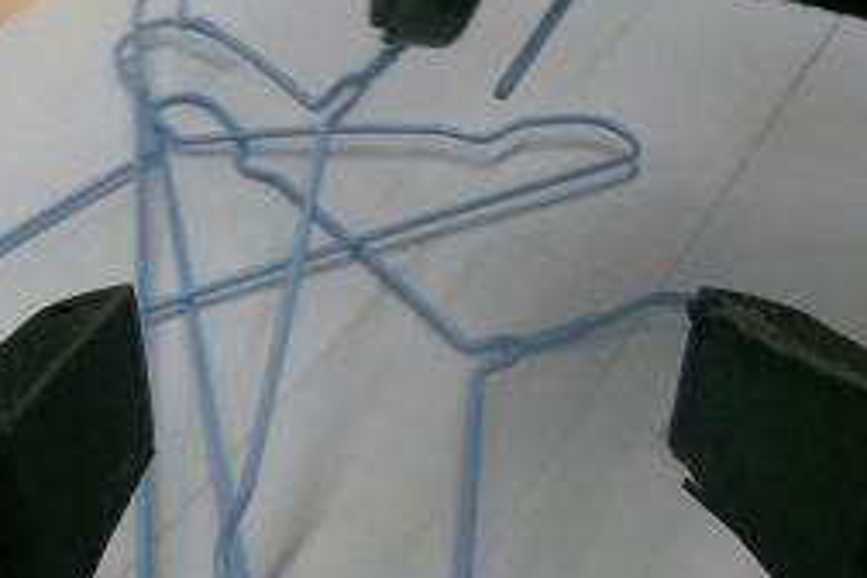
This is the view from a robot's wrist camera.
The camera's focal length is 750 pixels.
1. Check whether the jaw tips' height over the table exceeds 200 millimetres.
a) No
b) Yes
a)
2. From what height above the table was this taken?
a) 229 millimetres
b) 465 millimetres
a)
